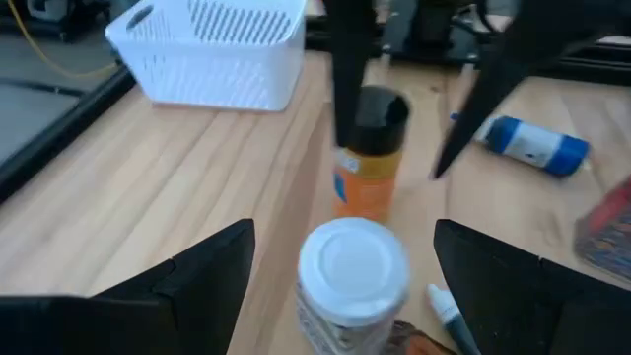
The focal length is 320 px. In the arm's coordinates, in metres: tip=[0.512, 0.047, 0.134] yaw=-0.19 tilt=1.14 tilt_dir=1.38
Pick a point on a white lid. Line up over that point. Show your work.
White lid: at (352, 271)
Where the gripper would land: (344, 272)
Gap right in the image ≈ 0.003 m
Gap up in the image ≈ 0.001 m
Image right, in the arm's axes = (cos(yaw), sin(yaw)) = (cos(-0.19), sin(-0.19)) = (0.982, -0.189)
Image up, in the arm's axes = (-sin(yaw), cos(yaw)) = (0.189, 0.982)
Move = gap right × image right + gap up × image up = 0.003 × (0.982, -0.189) + 0.001 × (0.189, 0.982) = (0.003, 0.000) m
New position = tip + move = (0.512, 0.047) + (0.003, 0.000) = (0.515, 0.047) m
Distance to move = √(0.003² + 0.000²) = 0.003 m
Lined up before moving (within 0.02 m)? 0.003 < 0.02, so yes
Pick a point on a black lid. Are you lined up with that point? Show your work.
Black lid: at (383, 122)
Where the gripper would land: (344, 272)
Gap right in the image ≈ 0.027 m
Gap up in the image ≈ 0.090 m
Image right, in the arm's axes = (cos(yaw), sin(yaw)) = (cos(-0.19), sin(-0.19)) = (0.982, -0.189)
Image up, in the arm's axes = (-sin(yaw), cos(yaw)) = (0.189, 0.982)
Move = gap right × image right + gap up × image up = 0.027 × (0.982, -0.189) + 0.090 × (0.189, 0.982) = (0.044, 0.083) m
New position = tip + move = (0.512, 0.047) + (0.044, 0.083) = (0.556, 0.130) m
Distance to move = √(0.044² + 0.083²) = 0.094 m
Lined up (within 0.02 m)? 0.094 ≥ 0.02, so no
